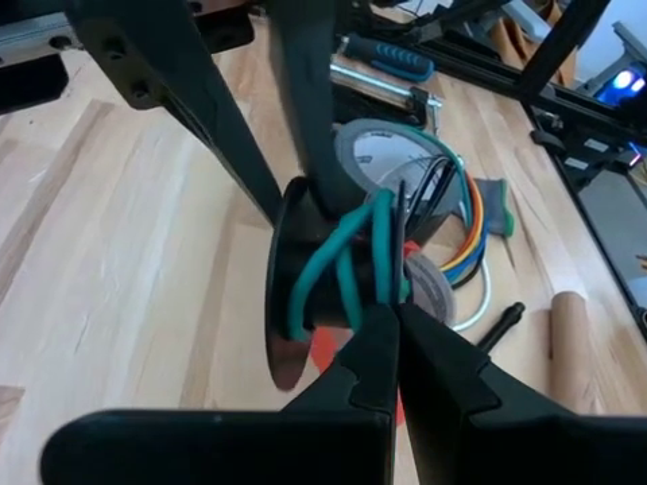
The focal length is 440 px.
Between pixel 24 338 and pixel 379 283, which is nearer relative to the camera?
pixel 379 283

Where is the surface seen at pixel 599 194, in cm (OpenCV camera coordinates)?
(143.5, -24.9, 219.0)

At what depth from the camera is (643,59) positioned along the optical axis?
1395 millimetres

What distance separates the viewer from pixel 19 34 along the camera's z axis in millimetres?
129

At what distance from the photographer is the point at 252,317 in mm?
292

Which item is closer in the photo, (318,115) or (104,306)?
(318,115)

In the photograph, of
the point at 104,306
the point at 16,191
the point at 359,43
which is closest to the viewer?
the point at 104,306

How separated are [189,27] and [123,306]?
197 mm

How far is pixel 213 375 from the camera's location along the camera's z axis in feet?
0.85

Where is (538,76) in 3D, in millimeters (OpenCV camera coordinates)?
(331, -256, 654)

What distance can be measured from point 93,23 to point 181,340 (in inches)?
7.64

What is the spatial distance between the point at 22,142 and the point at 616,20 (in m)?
1.84

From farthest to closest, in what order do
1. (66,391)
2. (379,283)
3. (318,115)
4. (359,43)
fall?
(359,43), (66,391), (318,115), (379,283)

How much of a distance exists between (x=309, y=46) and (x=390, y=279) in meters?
0.07

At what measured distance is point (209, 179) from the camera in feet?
1.17

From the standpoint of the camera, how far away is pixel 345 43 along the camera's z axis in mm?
565

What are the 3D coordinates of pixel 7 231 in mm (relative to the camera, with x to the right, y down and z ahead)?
(-194, -7, 275)

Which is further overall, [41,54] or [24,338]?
[24,338]

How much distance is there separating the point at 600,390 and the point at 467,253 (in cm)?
15.6

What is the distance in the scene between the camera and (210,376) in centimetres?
25.8

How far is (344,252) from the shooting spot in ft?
0.40

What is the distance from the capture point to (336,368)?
0.228 feet

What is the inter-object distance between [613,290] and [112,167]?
0.49 metres
